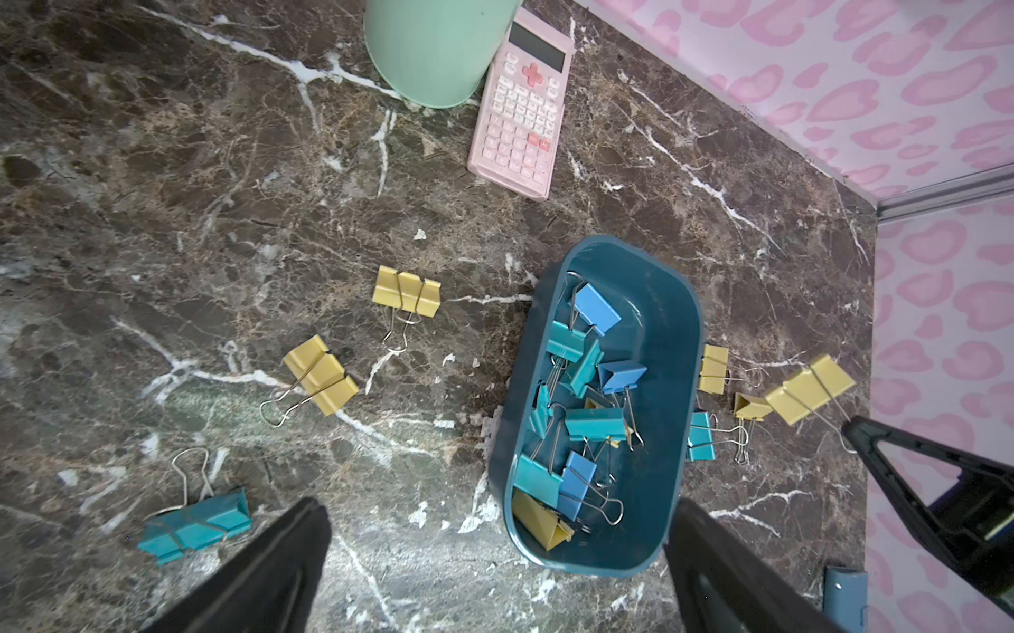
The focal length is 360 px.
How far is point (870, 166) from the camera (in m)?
0.57
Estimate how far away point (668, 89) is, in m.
0.42
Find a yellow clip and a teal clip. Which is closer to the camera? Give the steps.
Yellow clip: at (540, 519), depth ≈ 27.7 cm
Teal clip: at (579, 372), depth ≈ 32.6 cm
Compare the depths: 27.7 < 32.6
Answer: yellow clip
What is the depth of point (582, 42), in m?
0.38
